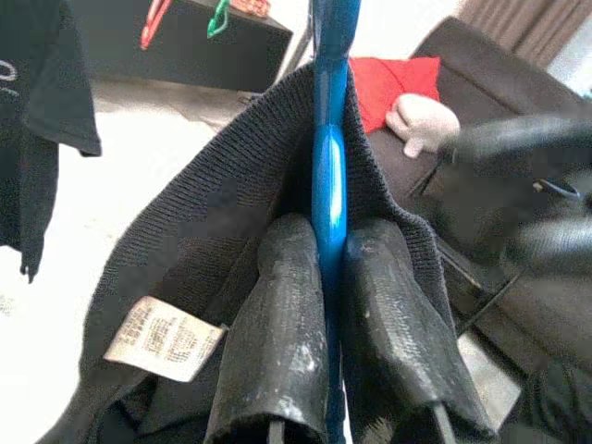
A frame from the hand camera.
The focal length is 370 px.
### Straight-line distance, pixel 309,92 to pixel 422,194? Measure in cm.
105.4 centimetres

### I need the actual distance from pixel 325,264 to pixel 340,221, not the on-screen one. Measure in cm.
1.0 centimetres

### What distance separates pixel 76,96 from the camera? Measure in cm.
53.2 centimetres

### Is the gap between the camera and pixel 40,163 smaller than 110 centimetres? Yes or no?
yes

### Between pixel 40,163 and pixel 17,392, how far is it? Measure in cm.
44.5 centimetres

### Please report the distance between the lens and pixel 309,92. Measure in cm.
9.6 centimetres

